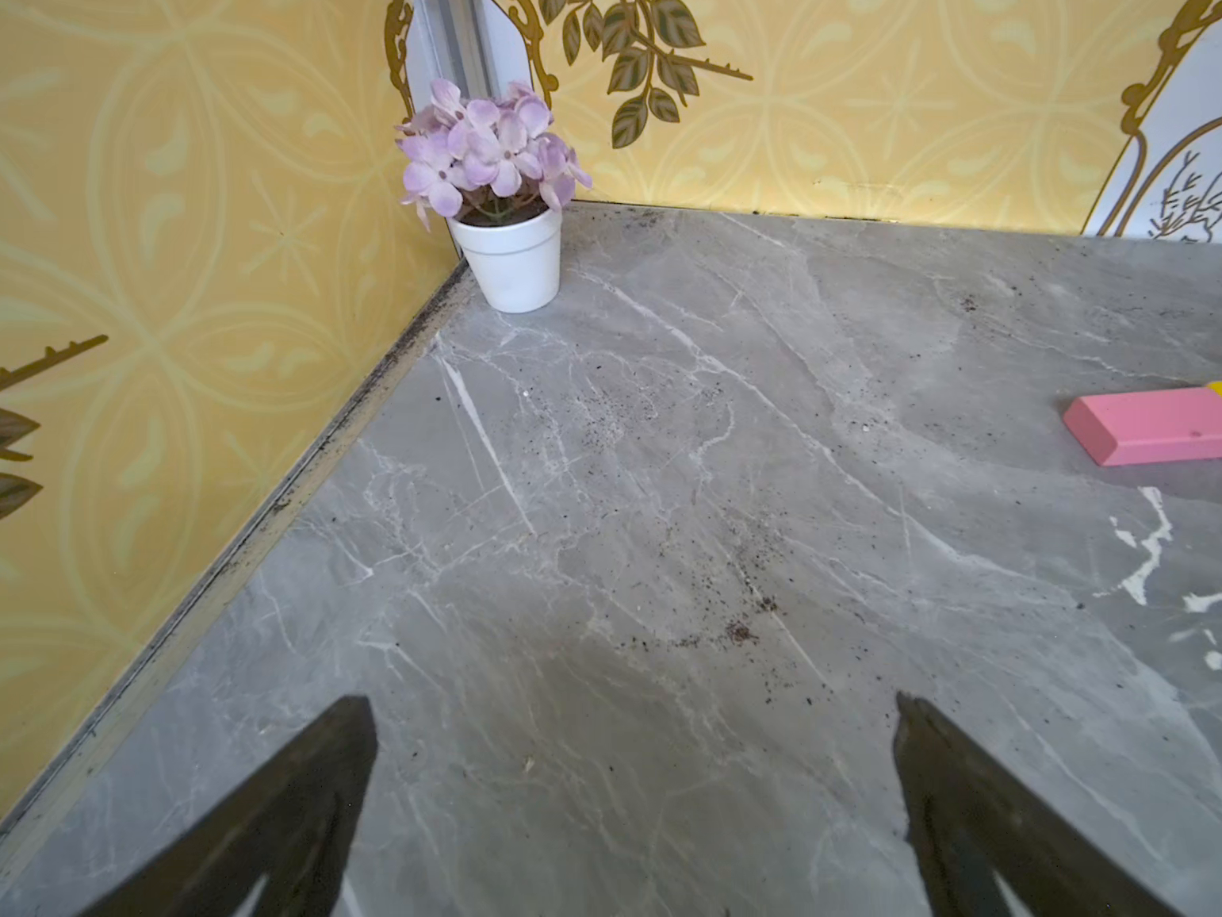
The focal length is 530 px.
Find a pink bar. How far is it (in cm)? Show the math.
Location: (1185, 423)
Opposite edges: (1158, 391), (1164, 462)
Apparent size = √((1164 − 1158)² + (462 − 391)²) = 71 px
True size ≈ 3.3 cm
Depth = focal length × true size ÷ apparent size = 530 × 3.3 ÷ 71 = 24.6 cm
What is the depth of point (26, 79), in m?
0.193
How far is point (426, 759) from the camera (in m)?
0.176
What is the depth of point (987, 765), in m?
0.075
